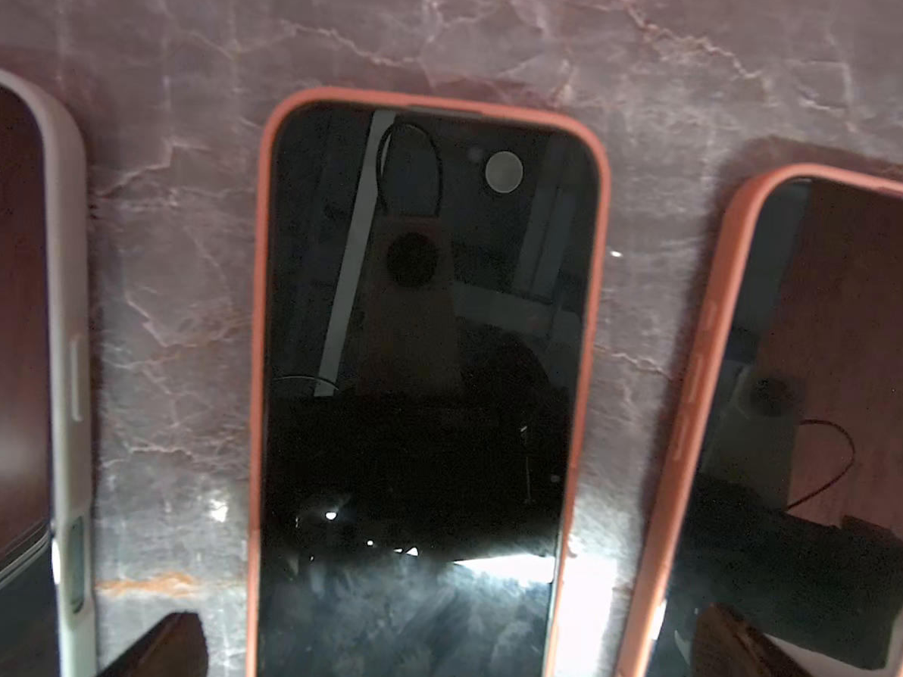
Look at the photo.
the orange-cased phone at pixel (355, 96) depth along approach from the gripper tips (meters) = 0.057
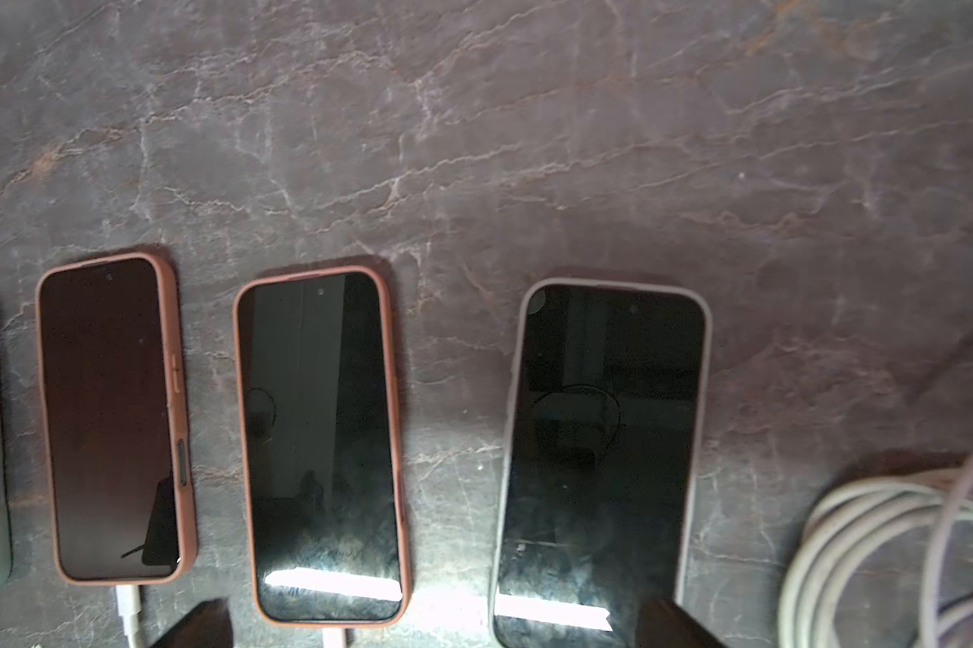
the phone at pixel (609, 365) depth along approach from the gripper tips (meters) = 0.103
